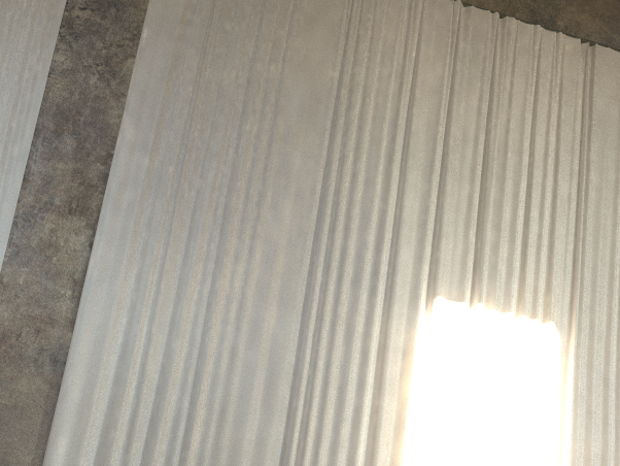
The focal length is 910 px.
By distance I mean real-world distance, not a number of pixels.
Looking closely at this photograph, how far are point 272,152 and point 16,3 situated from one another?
3.48 metres

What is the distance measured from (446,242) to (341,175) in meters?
1.58

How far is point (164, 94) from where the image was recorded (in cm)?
1103

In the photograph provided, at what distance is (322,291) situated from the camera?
10890 mm

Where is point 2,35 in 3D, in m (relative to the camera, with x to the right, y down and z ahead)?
(-3.59, -2.29, 10.68)

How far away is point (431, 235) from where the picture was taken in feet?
37.9

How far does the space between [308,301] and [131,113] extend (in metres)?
3.07

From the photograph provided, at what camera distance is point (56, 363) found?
9.89m

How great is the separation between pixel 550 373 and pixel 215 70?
5654mm

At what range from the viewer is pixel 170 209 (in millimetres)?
10683

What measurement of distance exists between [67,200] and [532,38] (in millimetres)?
6799

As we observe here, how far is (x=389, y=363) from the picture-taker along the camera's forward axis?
35.4 ft

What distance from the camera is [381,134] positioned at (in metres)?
11.7

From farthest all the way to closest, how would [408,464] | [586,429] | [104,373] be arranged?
[586,429]
[408,464]
[104,373]

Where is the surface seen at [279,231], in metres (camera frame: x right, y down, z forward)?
(-0.37, -0.01, 10.92)

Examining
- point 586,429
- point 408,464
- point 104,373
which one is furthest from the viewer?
point 586,429

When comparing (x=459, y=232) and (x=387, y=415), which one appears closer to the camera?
(x=387, y=415)

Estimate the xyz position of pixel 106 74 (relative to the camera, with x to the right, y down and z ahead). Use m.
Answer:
(-2.47, -1.91, 11.10)

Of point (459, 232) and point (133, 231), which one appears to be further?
point (459, 232)

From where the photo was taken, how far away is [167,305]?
1029 centimetres

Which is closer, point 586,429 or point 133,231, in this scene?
point 133,231

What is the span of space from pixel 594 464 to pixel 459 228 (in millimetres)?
3398

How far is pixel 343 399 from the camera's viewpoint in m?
10.5
